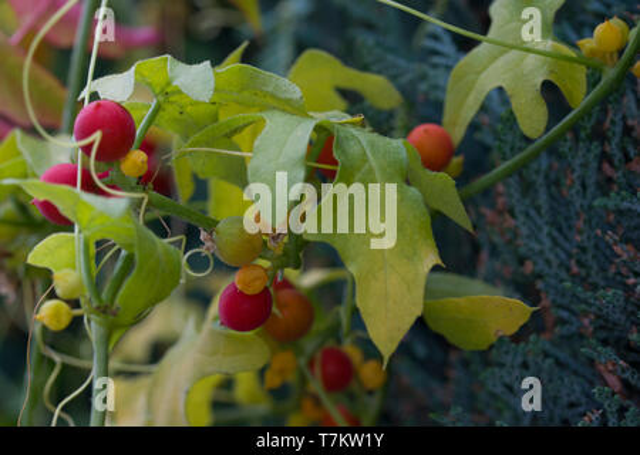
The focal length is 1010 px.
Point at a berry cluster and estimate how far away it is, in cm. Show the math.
Position in the image: (105, 152)
Endpoints: (34, 204), (134, 135)
Apparent span = √((134 − 34)² + (204 − 135)²) = 121 px
Actual span ≈ 1.6 cm
Distance from the camera = focal length × actual span / apparent span = 1010 × 1.6 / 121 = 13.4 cm
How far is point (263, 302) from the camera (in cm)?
14.0
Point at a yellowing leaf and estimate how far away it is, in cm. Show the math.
Position in the image: (336, 77)
Endpoints: (290, 71), (401, 98)
Apparent span = √((401 − 290)² + (98 − 71)²) = 114 px
Actual span ≈ 1.9 cm
Distance from the camera = focal length × actual span / apparent span = 1010 × 1.9 / 114 = 16.8 cm
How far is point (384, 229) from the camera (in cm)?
12.8
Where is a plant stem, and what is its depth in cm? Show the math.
Position in the image: (100, 371)
Endpoints: (98, 425), (100, 322)
Apparent span = √((100 − 98)² + (425 − 322)²) = 103 px
Actual span ≈ 1.4 cm
Distance from the camera = focal length × actual span / apparent span = 1010 × 1.4 / 103 = 13.7 cm
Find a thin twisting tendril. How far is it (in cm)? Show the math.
Position in the image: (236, 154)
Endpoints: (169, 154), (337, 167)
Apparent span = √((337 − 169)² + (167 − 154)²) = 169 px
Actual span ≈ 2.4 cm
Distance from the camera = focal length × actual span / apparent span = 1010 × 2.4 / 169 = 14.3 cm
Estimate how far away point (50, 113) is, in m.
0.202
